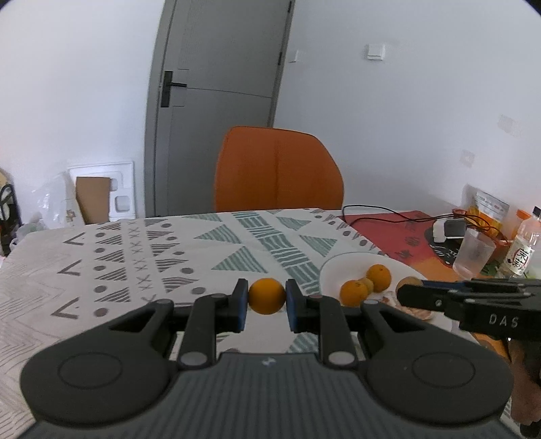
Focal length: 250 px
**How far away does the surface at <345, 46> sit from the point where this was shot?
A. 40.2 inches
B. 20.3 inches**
A

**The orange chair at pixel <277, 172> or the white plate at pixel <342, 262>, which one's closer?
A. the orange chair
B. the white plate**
B

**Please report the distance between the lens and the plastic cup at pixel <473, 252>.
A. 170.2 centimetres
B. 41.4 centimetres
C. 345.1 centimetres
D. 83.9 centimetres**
B

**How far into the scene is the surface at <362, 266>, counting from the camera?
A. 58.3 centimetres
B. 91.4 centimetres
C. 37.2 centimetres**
C

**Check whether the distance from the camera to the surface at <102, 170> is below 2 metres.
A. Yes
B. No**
A

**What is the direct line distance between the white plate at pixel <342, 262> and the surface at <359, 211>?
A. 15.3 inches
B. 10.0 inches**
A

